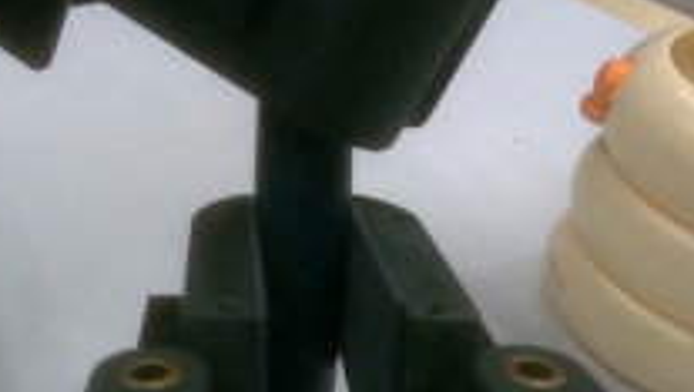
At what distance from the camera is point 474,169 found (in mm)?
352

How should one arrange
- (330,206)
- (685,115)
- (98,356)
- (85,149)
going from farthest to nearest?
1. (85,149)
2. (98,356)
3. (685,115)
4. (330,206)

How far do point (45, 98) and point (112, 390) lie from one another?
33.1 centimetres

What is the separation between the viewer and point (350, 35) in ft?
0.253

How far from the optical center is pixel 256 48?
0.266 feet

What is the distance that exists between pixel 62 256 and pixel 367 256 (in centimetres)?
21.7

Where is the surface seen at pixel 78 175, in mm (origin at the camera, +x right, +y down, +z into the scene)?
(-119, -9, 311)

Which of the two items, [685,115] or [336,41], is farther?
[685,115]

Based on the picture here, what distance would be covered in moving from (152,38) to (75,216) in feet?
0.545

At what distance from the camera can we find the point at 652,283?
23.3 cm

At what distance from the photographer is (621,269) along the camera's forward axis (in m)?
0.241

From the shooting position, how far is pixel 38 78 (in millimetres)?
371

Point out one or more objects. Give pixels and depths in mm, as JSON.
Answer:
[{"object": "black handle", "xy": [300, 182], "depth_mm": 86}, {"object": "small orange knob", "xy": [608, 88], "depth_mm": 238}]

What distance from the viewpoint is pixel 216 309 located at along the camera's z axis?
0.072m

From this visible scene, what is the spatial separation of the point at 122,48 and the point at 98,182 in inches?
5.05

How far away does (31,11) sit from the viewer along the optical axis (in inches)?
5.17

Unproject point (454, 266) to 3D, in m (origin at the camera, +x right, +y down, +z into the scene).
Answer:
(0.041, 0.028, 0.297)

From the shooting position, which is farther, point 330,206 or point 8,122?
point 8,122
